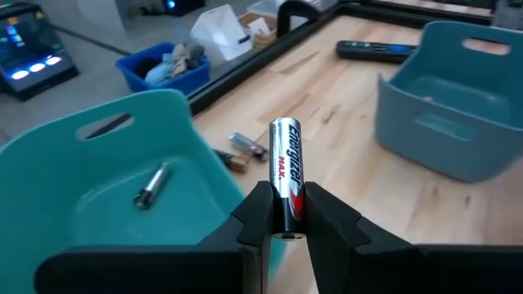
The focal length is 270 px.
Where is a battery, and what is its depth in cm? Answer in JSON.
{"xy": [286, 168], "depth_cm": 10.6}
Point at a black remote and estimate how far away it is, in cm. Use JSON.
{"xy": [380, 52], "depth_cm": 42.0}
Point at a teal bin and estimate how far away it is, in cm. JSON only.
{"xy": [449, 114], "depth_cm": 21.5}
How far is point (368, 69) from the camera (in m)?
0.42
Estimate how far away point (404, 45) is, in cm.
42.5
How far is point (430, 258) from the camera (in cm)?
3.5
